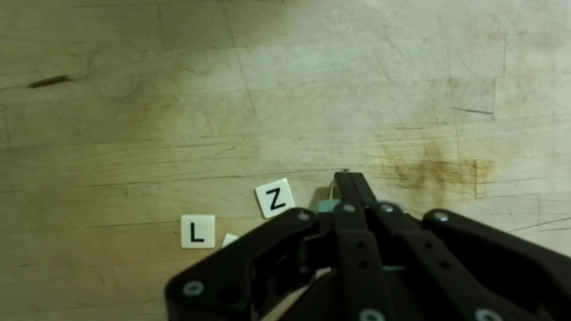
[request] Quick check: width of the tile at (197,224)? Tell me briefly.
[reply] Close to 0.019 meters.
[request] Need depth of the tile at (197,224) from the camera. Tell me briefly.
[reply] The tile at (197,224) sits about 0.183 meters away.
